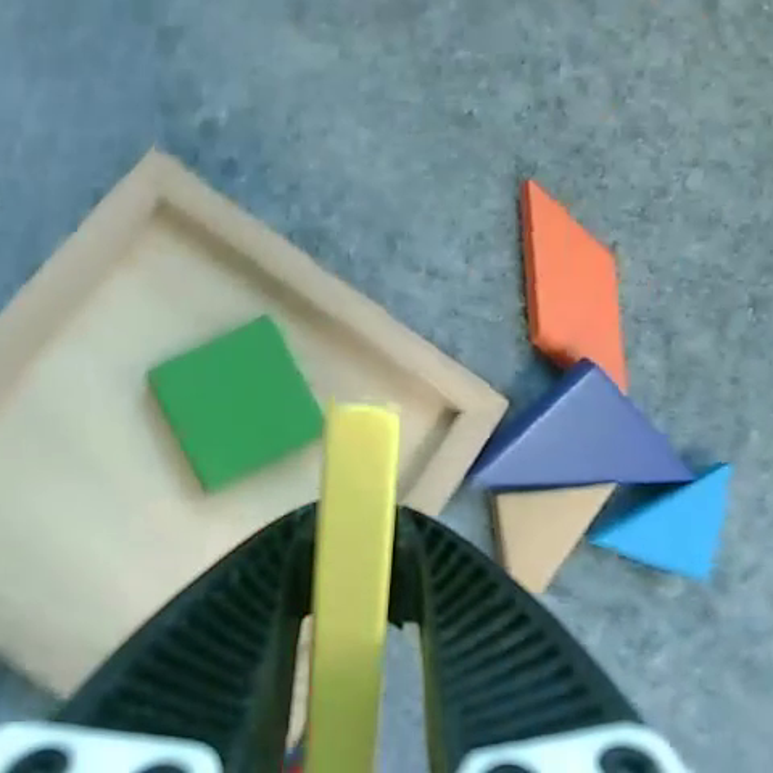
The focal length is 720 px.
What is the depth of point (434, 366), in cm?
19.7
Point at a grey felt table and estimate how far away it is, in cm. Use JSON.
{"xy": [677, 97], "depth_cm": 24.1}
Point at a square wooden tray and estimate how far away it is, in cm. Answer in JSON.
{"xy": [34, 308], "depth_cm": 18.4}
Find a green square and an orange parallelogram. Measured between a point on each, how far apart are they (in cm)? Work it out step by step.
Green square: at (237, 401), depth ≈ 18.3 cm
Orange parallelogram: at (572, 282), depth ≈ 20.8 cm
Difference across the image ≈ 9.6 cm
Depth difference = 20.8 - 18.3 = 2.5 cm
Distance = √(difference across the image² + depth difference²) = √(9.6² + 2.5²) = 9.9 cm
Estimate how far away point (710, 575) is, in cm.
20.5
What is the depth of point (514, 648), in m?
0.09
